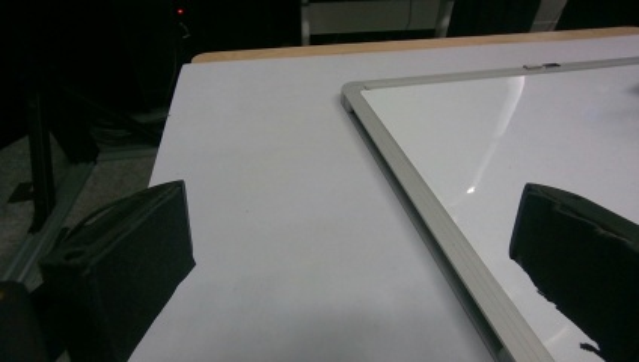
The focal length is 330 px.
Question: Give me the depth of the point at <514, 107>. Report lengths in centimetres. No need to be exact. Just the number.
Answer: 30

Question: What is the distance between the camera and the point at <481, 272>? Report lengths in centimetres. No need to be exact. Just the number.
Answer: 17

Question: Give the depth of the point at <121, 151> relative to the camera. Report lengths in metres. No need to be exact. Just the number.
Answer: 1.33

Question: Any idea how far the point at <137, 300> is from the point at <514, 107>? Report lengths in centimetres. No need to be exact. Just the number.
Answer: 33

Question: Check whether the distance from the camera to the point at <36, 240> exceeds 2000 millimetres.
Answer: No.

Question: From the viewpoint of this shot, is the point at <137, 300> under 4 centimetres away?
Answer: No.

